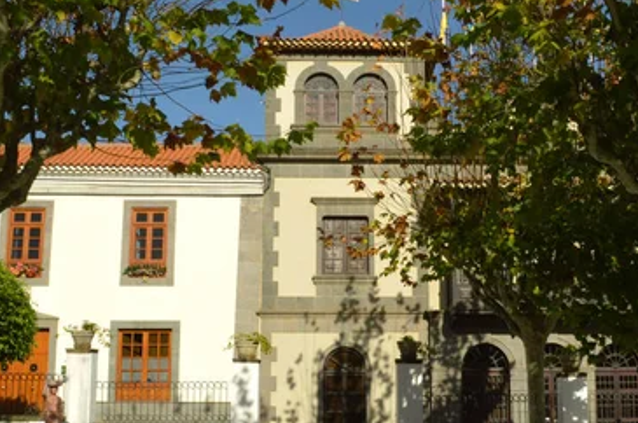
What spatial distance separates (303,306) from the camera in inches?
759

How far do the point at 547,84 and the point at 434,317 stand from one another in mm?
12821

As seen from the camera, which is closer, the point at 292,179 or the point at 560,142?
the point at 560,142

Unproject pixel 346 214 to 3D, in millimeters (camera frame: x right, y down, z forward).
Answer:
(683, 67, 19765)

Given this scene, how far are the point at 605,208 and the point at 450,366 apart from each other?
10609 millimetres

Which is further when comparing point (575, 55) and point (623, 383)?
point (623, 383)

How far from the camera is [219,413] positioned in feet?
59.5

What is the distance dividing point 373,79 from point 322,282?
5.21 meters

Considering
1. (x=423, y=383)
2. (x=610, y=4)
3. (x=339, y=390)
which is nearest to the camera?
(x=610, y=4)

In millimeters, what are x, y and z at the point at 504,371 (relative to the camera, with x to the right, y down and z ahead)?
(4427, 3820, 19236)

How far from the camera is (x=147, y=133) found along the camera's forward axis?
7.05 metres

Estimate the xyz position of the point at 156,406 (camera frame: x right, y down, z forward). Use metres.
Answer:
(-3.64, 4.38, 18.38)

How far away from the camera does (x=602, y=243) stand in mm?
9347

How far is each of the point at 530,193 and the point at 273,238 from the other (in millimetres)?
9948

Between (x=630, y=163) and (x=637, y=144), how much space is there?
0.64 ft

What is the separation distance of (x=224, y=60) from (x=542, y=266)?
671cm

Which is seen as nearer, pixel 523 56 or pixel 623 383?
pixel 523 56

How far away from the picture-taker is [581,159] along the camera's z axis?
29.2 feet

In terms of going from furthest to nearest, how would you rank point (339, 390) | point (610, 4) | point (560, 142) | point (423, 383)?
point (339, 390), point (423, 383), point (560, 142), point (610, 4)

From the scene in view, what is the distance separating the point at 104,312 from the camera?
19469mm

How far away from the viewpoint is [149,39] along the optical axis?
7042mm

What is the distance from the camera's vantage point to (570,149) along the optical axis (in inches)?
340

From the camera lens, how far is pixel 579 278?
1007 centimetres
